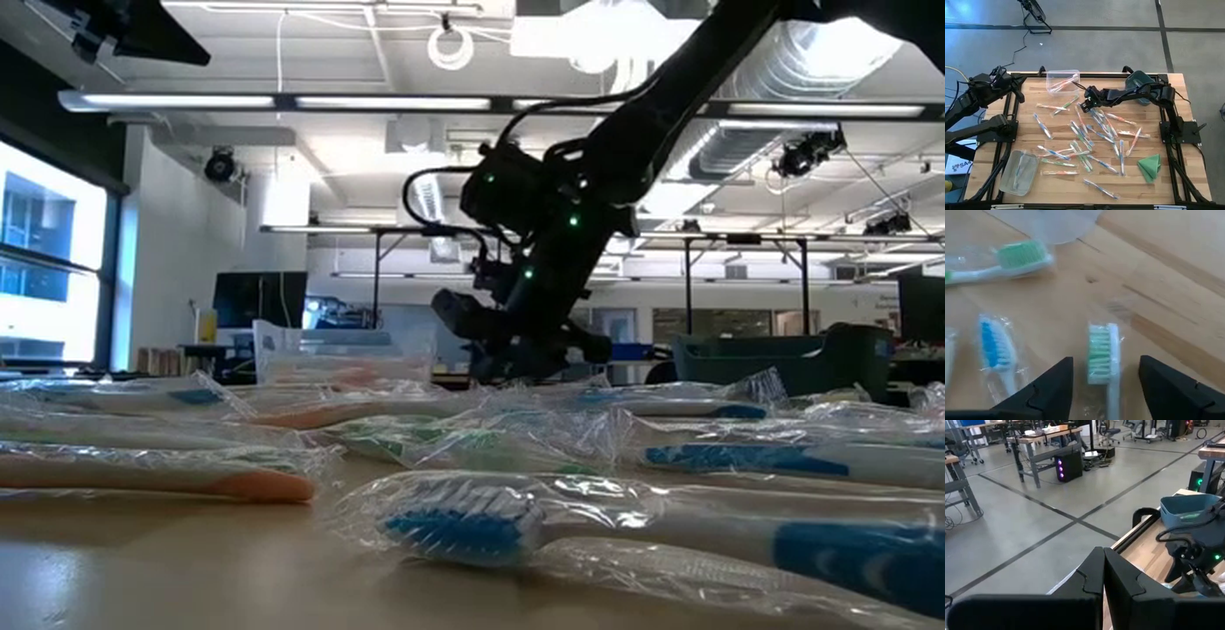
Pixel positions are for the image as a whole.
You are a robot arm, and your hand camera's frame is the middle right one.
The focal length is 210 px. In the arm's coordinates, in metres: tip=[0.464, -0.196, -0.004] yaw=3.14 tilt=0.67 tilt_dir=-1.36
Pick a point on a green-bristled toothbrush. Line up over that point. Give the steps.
Green-bristled toothbrush: pixel (1103, 355)
Going straight down, the gripper lands at: (1110, 363)
Offset right in the image ~ -0.002 m
Offset up in the image ~ 0.002 m
Image right, in the arm's axes = (cos(yaw), sin(yaw)) = (cos(3.14), sin(3.14)) = (-1.000, 0.002)
Image up, in the arm's axes = (-sin(yaw), cos(yaw)) = (-0.002, -1.000)
Move = offset right * image right + offset up * image up = -0.002 * (-1.000, 0.002) + 0.002 * (-0.002, -1.000) = (0.002, -0.002) m
New position = tip + move = (0.464, -0.196) + (0.002, -0.002) = (0.466, -0.198) m
Distance to move = sqrt(0.002**2 + (-0.002)**2) = 0.003 m
Lined up to begin with (within 0.02 m)? 0.003 < 0.02, so yes
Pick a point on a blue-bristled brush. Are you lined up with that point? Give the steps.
Blue-bristled brush: pixel (996, 348)
Going straight down, the gripper lands at: (1110, 363)
Offset right in the image ~ -0.056 m
Offset up in the image ~ 0.006 m
Image right, in the arm's axes = (cos(yaw), sin(yaw)) = (cos(3.14), sin(3.14)) = (-1.000, 0.002)
Image up, in the arm's axes = (-sin(yaw), cos(yaw)) = (-0.002, -1.000)
Move = offset right * image right + offset up * image up = -0.056 * (-1.000, 0.002) + 0.006 * (-0.002, -1.000) = (0.056, -0.006) m
New position = tip + move = (0.464, -0.196) + (0.056, -0.006) = (0.520, -0.202) m
Distance to move = sqrt(0.056**2 + (-0.006)**2) = 0.056 m
Lined up (within 0.02 m)? 0.056 >= 0.02, so no
